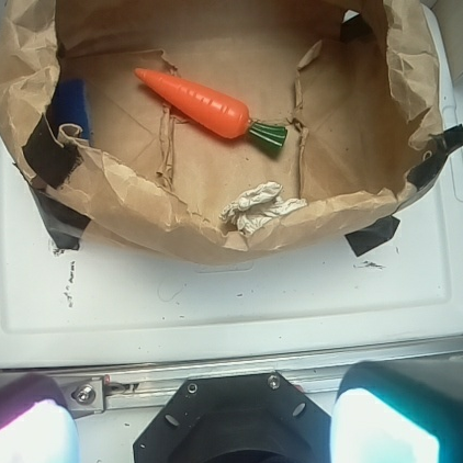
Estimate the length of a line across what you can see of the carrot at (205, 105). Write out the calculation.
Actual size ≈ 13.3 cm
Opposite edges: (134, 70), (282, 144)
Size in pixels = √((282 − 134)² + (144 − 70)²) = 165 px
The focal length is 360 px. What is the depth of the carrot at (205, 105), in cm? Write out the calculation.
Depth = focal length × actual size ÷ size in pixels = 360 × 13.3 ÷ 165 = 29.0 cm
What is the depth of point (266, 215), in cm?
24.6
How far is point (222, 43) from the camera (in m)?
0.301
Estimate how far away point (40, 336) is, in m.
0.285
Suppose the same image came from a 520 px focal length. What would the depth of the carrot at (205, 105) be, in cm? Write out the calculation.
Depth = focal length × actual size ÷ size in pixels = 520 × 13.3 ÷ 165 = 41.9 cm
